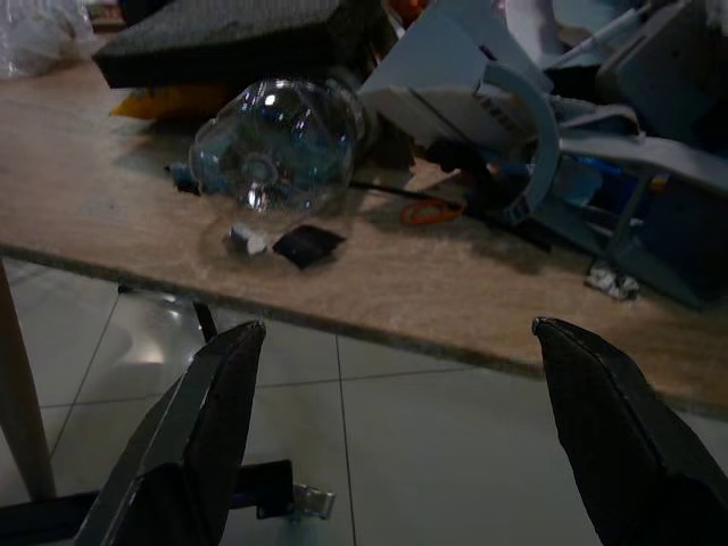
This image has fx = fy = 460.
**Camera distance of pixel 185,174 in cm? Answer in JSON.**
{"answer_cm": 23.5}

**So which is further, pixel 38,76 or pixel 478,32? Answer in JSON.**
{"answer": "pixel 38,76"}

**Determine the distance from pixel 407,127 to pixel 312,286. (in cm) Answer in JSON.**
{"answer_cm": 8.7}

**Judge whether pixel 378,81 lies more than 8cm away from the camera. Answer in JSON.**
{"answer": true}

